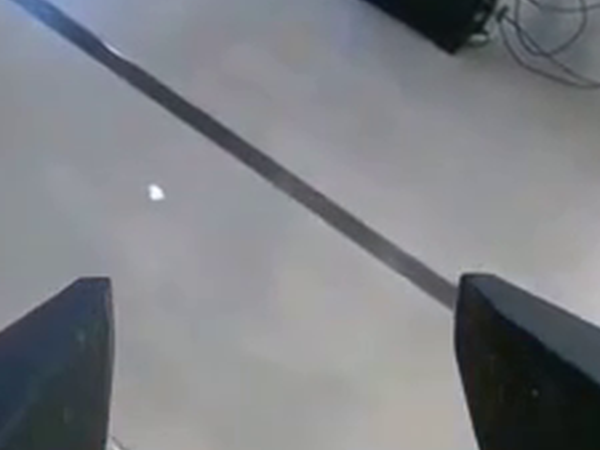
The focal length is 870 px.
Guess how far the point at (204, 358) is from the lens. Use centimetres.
161 centimetres
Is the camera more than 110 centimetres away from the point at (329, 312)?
Yep
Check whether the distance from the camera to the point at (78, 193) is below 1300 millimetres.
Nope
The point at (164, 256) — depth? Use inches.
69 inches
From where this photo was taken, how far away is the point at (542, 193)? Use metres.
2.36 metres
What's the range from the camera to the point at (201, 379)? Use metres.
1.58 metres
